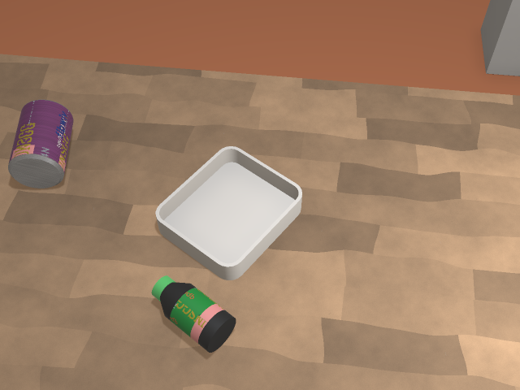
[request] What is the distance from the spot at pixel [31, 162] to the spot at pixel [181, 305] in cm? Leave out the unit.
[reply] 29.9
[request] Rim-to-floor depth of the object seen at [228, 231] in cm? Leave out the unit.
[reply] 3.0
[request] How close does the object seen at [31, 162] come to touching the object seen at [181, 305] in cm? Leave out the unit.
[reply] 22.6
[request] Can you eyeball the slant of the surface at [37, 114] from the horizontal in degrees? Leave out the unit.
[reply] 0
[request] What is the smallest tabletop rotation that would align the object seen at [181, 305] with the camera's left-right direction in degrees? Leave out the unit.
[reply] 40
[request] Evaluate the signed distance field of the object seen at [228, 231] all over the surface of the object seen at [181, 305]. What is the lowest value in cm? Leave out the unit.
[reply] 4.0
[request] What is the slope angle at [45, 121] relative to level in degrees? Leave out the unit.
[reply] 21
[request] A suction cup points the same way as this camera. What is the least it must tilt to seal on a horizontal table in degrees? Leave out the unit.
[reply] 37
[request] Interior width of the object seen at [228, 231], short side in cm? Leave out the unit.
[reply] 13.1
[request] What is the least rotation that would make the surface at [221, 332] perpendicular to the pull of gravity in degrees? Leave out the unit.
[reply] 89
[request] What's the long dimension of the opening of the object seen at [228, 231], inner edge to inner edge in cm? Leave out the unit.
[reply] 15.2
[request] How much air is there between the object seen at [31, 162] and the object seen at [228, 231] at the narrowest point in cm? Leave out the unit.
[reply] 14.8
